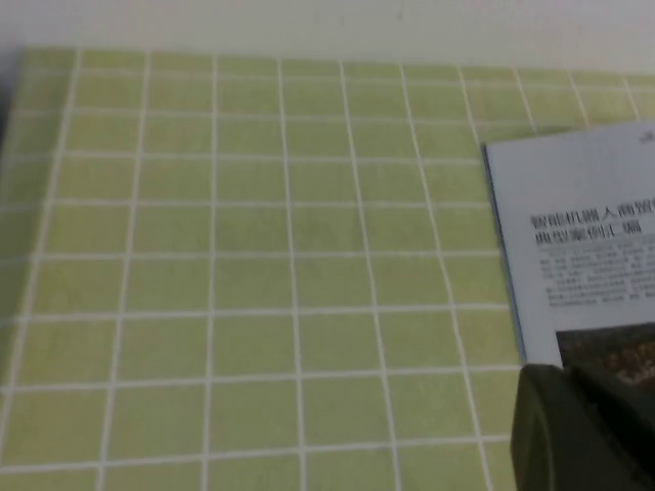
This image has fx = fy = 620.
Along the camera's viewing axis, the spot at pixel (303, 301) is 0.38 metres out.
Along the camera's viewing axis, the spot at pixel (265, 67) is 0.49 metres out.
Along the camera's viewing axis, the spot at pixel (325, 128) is 0.46 metres out.
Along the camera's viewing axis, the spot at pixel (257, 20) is 0.47 metres out.
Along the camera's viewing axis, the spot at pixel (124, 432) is 0.32 metres out.
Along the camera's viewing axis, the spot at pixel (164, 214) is 0.40 metres out.
